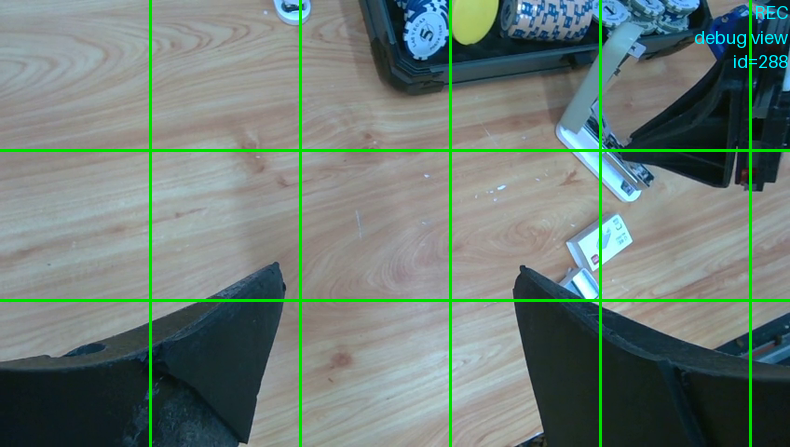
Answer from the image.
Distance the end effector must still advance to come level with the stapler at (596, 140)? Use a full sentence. Projected onto the approach axis, the distance from the fingertips to the stapler at (596, 140) comes to 206 millimeters.
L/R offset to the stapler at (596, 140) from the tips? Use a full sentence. Lining my fingers up with the stapler at (596, 140) takes a sideways move of 175 millimeters to the right.
